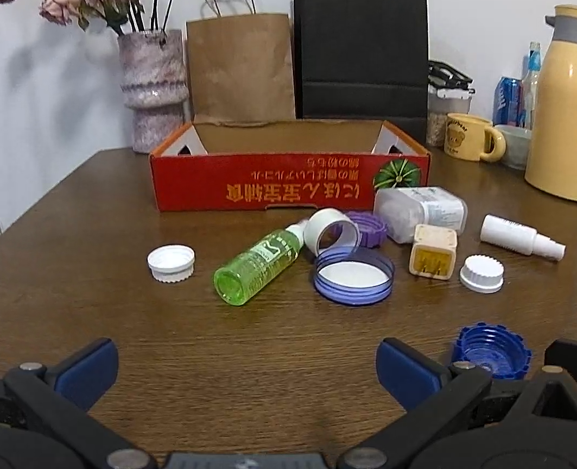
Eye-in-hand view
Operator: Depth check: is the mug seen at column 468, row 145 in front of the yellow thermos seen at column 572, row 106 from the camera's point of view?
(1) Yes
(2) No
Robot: 2
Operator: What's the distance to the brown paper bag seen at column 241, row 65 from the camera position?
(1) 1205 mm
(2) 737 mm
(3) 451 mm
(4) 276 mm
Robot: 2
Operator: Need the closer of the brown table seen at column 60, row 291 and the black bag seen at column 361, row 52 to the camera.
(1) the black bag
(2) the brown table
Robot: 2
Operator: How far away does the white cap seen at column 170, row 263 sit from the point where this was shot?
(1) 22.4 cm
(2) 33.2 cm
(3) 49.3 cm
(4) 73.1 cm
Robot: 2
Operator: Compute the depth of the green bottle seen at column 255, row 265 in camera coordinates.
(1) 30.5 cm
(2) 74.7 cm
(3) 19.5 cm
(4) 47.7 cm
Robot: 1
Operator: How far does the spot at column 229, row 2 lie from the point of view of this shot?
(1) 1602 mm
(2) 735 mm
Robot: 2
